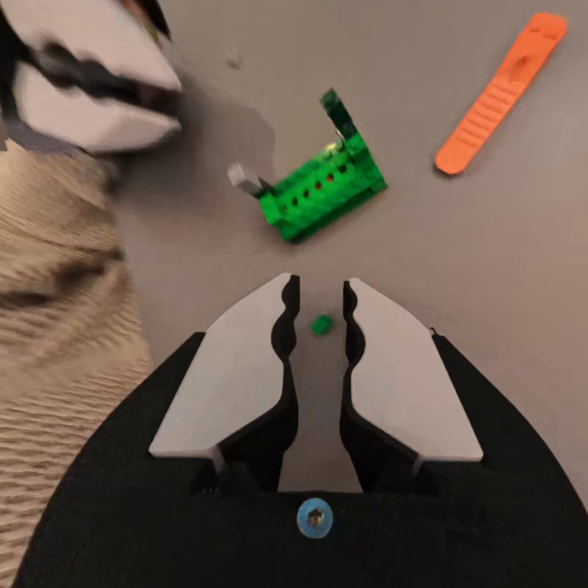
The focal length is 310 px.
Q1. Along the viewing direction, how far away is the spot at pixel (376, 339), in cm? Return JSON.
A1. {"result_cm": 9.0}

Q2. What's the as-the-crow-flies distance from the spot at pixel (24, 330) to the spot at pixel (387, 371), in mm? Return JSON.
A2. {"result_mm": 289}

